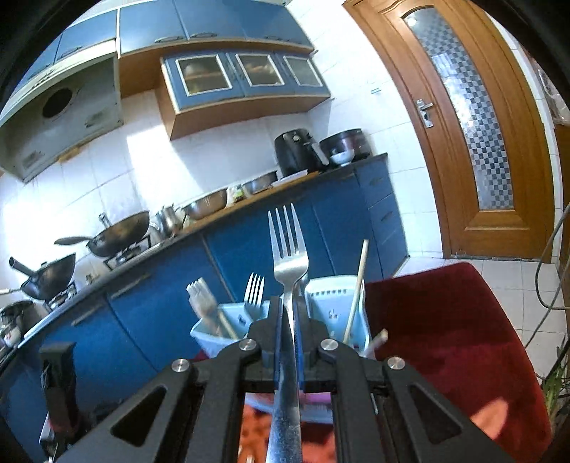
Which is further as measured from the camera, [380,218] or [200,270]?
[380,218]

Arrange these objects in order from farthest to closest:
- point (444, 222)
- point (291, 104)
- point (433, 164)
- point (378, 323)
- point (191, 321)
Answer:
1. point (291, 104)
2. point (444, 222)
3. point (433, 164)
4. point (191, 321)
5. point (378, 323)

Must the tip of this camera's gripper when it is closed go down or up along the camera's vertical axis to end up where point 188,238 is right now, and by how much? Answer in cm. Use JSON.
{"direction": "up", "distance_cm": 6.5}

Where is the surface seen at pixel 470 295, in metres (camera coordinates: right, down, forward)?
(0.304, 0.080, 0.257)

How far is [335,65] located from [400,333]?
5.572 feet

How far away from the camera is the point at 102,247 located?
59.6 centimetres

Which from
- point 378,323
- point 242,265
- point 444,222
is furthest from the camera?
point 444,222

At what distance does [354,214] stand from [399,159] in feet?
1.91

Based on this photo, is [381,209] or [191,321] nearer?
[191,321]

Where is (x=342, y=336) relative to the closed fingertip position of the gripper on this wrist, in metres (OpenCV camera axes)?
(0.057, 0.056, 0.079)

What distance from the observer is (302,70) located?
45.57 inches

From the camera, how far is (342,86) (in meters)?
1.22

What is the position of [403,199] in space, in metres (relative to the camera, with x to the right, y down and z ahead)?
(0.822, -0.331, 1.348)

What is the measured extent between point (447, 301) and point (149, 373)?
856mm

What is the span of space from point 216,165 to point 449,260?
1.66 m

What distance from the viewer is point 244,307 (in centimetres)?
24.8

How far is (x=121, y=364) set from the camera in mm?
493

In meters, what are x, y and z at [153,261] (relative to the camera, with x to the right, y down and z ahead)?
(-0.409, 0.045, 0.583)

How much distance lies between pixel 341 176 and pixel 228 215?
2.079ft

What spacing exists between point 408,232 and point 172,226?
1.53 meters

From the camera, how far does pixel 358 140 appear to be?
121.3 cm

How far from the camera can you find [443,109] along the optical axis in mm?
814

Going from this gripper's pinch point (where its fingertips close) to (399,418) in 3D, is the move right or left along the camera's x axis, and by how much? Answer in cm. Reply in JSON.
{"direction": "right", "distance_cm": 3.2}

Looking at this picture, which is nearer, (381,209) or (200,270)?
(200,270)

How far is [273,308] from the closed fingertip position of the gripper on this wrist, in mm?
23

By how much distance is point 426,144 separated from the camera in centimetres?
101.8

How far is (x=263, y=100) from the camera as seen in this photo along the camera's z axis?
1047 mm
